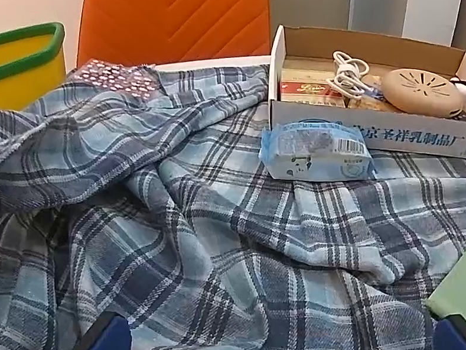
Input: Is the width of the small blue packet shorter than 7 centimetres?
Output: yep
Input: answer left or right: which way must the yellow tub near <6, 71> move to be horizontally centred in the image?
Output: right
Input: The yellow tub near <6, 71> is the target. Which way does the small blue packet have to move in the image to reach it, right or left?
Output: left
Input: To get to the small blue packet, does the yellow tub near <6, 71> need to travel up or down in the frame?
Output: down
